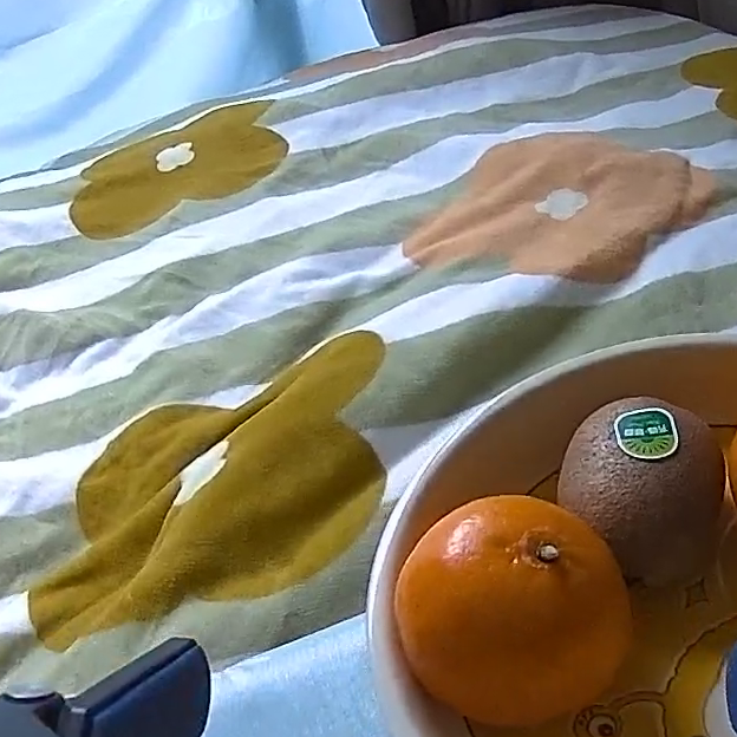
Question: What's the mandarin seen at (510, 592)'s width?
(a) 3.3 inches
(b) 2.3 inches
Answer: b

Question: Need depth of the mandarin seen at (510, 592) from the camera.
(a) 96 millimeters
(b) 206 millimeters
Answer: b

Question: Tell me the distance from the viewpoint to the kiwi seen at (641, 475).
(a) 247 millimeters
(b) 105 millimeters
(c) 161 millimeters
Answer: a

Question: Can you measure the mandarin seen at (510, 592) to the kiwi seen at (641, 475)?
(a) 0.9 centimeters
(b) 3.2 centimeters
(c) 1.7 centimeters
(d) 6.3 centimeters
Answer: d

